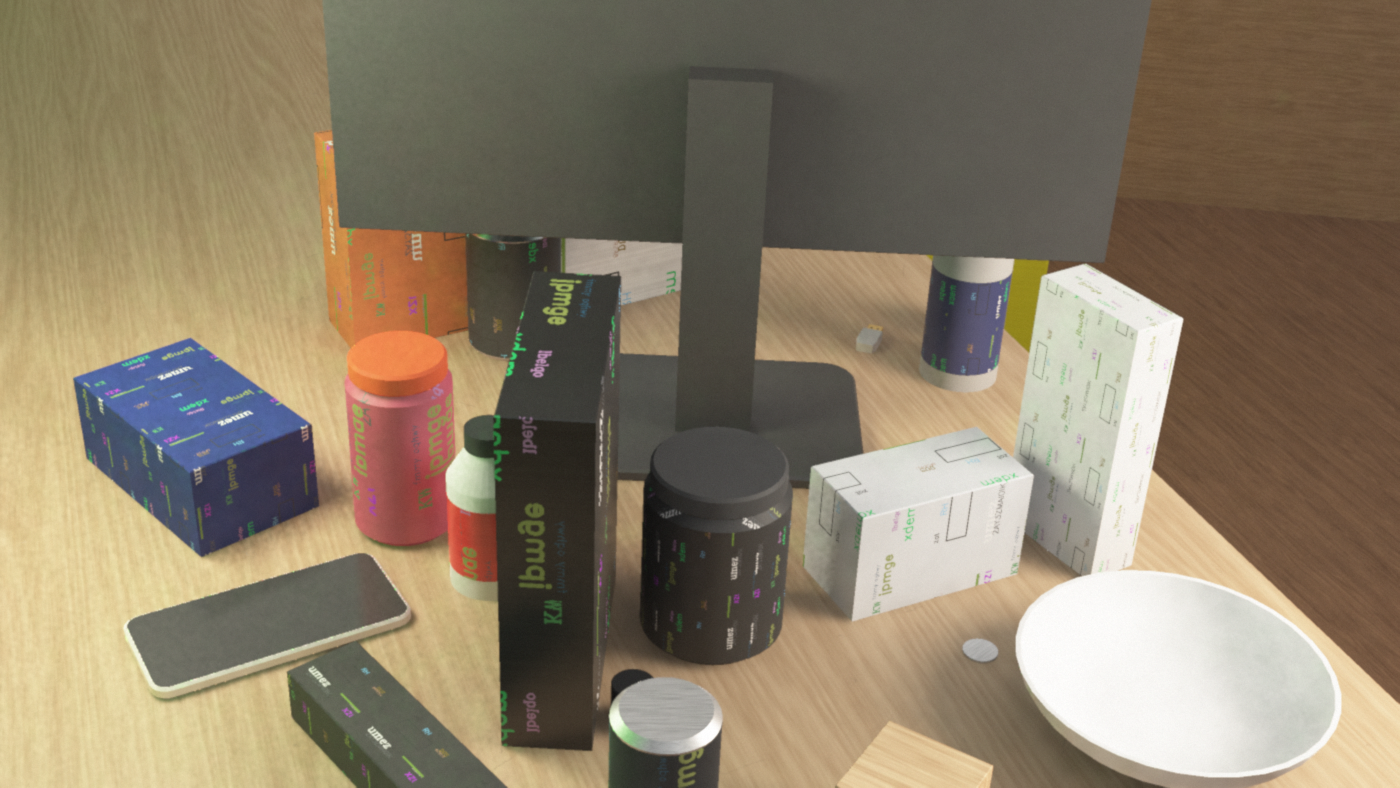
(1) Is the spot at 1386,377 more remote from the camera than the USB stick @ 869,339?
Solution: Yes
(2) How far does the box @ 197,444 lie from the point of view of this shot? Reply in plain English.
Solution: 1.09 meters from the camera.
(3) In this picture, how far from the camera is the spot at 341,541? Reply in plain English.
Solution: 1.12 meters or so.
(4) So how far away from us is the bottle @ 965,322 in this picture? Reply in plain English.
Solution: Depth: 1.30 meters.
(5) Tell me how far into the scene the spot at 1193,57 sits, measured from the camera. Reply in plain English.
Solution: It's 3.48 meters away.
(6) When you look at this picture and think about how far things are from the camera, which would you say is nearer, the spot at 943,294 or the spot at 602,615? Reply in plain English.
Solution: It looks like the spot at 602,615 is nearer.
